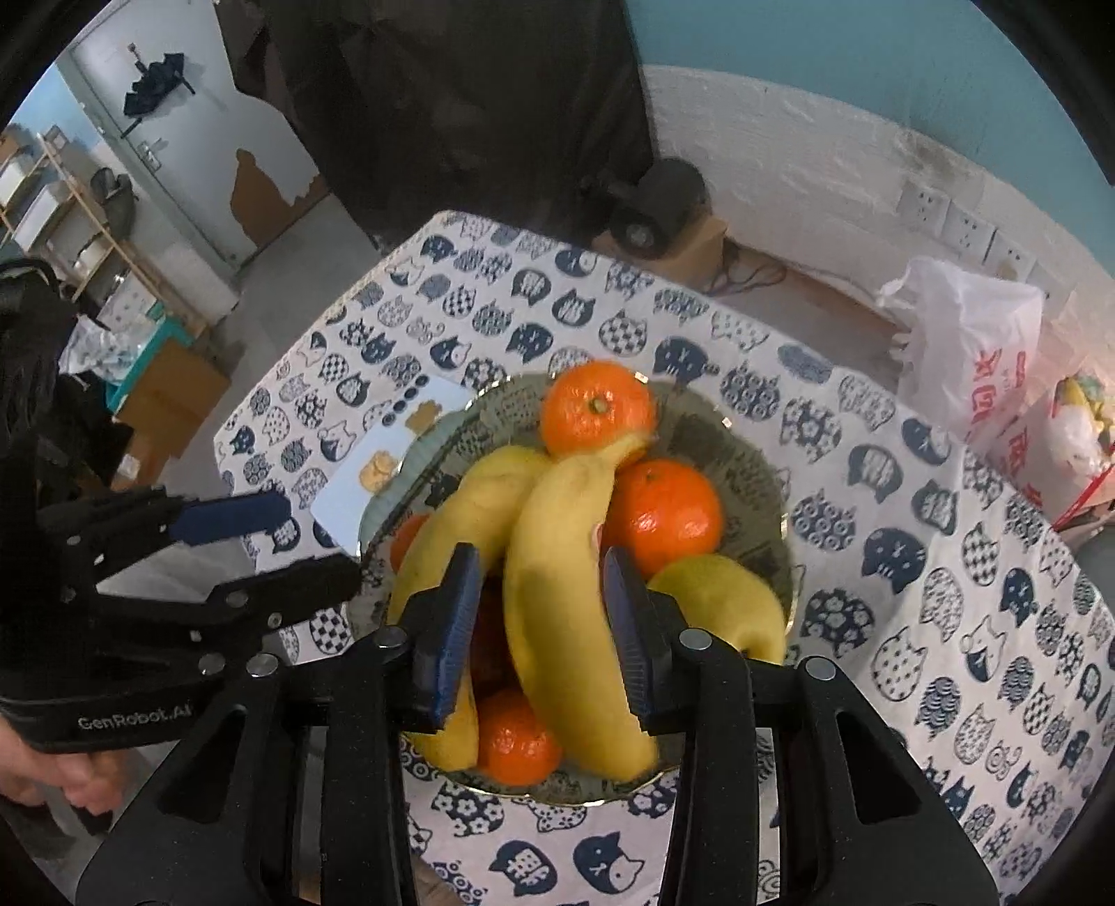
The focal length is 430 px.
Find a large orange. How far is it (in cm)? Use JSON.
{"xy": [598, 401], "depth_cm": 21.4}
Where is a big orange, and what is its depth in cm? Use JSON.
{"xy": [520, 753], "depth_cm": 14.7}
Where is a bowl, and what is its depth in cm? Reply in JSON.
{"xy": [695, 432], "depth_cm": 23.2}
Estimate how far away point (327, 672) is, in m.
0.068
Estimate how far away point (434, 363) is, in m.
0.370
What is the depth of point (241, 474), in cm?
35.8
